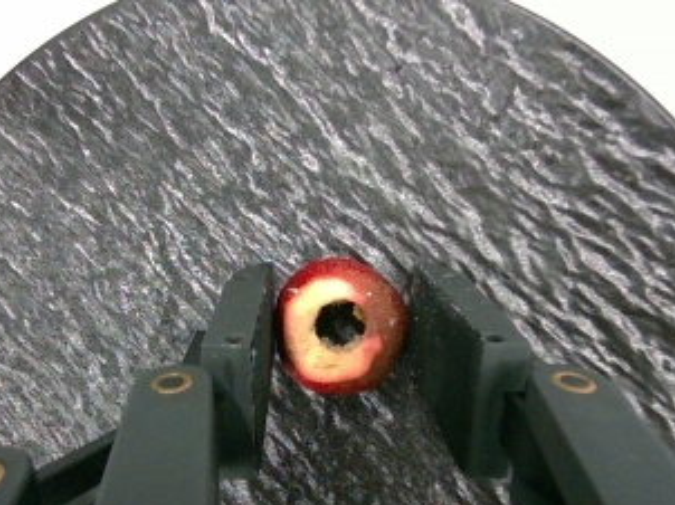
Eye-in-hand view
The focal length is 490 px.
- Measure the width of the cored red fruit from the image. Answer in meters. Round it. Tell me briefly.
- It's about 0.02 m across.
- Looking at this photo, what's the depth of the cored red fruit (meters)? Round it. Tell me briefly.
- The cored red fruit sits about 0.08 m away.
